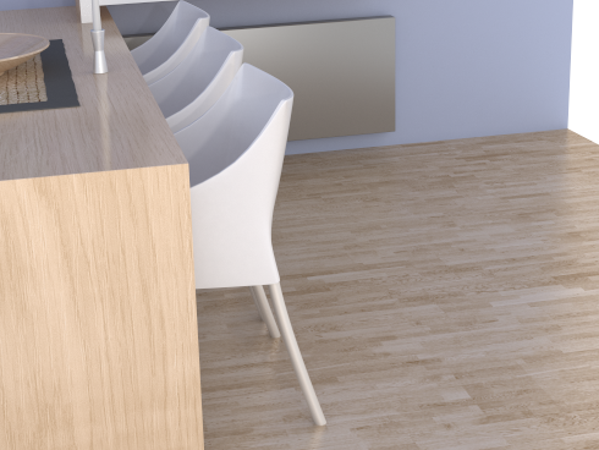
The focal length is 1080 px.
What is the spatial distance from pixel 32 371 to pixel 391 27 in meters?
2.75

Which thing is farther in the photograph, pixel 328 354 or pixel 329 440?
pixel 328 354

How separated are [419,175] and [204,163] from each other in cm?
175

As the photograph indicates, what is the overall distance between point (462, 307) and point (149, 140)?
4.13ft

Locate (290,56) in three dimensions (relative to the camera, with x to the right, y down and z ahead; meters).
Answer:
(-0.04, -0.70, 4.52)

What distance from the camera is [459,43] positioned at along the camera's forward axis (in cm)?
477

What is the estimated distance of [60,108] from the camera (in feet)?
8.77

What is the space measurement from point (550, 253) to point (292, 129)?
4.61ft

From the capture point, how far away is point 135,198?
2201 mm

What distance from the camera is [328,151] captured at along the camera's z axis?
479 centimetres

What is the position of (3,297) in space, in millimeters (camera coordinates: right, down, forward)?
(-607, 150, 2202)

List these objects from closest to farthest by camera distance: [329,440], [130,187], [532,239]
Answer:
1. [130,187]
2. [329,440]
3. [532,239]

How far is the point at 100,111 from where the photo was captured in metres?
2.63

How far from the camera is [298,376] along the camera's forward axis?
8.51 ft

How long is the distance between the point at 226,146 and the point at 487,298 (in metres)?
0.98

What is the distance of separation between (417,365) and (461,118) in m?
2.19

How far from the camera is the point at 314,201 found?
4163mm

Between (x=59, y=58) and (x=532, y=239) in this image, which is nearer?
(x=59, y=58)

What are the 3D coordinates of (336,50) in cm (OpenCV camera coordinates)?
(16, -74, 456)

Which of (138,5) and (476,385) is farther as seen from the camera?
(138,5)

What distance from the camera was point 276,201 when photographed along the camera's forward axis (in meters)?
4.17

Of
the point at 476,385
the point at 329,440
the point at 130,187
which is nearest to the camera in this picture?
the point at 130,187

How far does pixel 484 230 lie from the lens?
383cm
